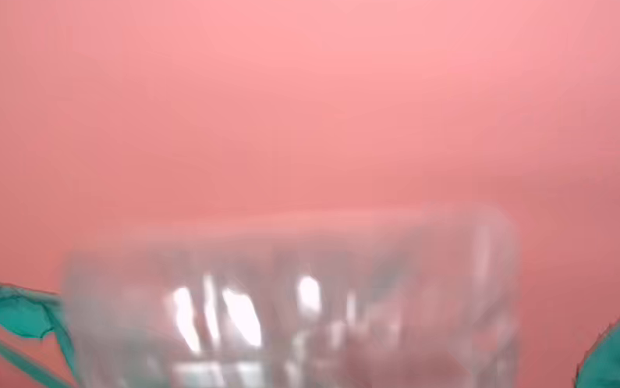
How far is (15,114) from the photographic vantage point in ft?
1.806

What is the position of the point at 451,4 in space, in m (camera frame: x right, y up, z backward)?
(0.106, 0.127, -0.436)

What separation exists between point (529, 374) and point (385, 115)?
32.1 centimetres

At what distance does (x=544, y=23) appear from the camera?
429 millimetres

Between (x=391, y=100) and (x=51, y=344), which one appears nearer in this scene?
(x=391, y=100)

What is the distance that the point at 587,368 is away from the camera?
1.810 ft

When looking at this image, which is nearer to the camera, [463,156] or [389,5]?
[389,5]

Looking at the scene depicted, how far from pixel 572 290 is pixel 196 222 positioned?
0.386 meters

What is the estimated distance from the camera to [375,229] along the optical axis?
52.5cm

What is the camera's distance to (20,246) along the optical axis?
0.632m

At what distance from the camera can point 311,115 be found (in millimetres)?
492

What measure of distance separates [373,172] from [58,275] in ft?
1.353

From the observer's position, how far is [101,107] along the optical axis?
1.735 feet

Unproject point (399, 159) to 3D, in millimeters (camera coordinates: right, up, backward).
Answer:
(80, 24, -494)

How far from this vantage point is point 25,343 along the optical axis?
0.716 m

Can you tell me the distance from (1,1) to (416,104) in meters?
0.376

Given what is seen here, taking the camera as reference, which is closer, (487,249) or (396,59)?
(396,59)

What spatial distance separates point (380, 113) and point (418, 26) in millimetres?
70

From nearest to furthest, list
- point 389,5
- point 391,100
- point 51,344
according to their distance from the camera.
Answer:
point 389,5 → point 391,100 → point 51,344

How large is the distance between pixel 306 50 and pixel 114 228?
29.0 cm

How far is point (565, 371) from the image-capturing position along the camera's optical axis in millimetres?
559

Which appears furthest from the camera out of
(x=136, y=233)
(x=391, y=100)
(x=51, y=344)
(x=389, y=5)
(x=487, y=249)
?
(x=51, y=344)

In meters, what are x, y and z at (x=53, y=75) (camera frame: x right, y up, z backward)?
(-0.245, 0.100, -0.522)
